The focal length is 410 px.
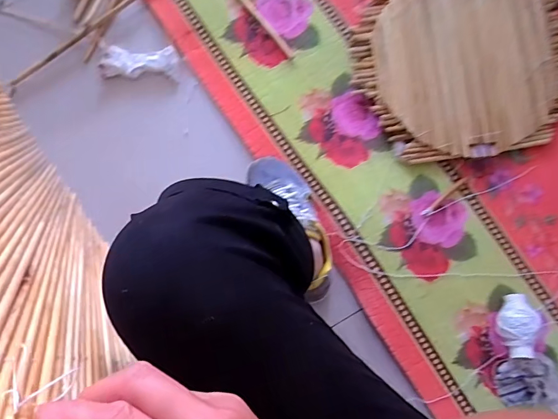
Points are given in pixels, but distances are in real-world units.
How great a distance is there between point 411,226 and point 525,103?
29.3cm

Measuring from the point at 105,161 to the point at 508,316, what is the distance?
0.726 metres

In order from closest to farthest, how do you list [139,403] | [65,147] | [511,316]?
[139,403] < [511,316] < [65,147]

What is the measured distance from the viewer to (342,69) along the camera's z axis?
75.4 centimetres

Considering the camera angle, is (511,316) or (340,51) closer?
(511,316)

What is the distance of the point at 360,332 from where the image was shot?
0.683 metres

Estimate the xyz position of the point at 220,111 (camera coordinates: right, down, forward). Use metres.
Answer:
(-0.106, -0.174, 0.745)

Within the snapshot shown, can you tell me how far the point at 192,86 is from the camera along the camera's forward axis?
751 mm

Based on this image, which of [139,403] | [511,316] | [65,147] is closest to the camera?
[139,403]

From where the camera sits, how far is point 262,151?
0.726 meters

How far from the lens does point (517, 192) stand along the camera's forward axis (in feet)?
2.453

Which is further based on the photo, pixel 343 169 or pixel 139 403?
pixel 343 169

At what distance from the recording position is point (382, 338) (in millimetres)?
669

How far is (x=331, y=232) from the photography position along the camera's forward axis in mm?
697

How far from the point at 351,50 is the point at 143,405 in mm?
715

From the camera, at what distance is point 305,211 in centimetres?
64.3

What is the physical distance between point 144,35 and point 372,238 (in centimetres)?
58.9

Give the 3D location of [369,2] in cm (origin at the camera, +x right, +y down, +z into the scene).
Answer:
(16.6, -37.8, 78.6)

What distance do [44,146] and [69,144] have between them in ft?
0.135

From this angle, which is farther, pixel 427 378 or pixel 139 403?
pixel 427 378

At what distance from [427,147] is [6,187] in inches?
24.16

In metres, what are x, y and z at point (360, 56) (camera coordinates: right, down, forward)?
(0.144, -0.269, 0.752)

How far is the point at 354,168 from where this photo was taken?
28.12 inches
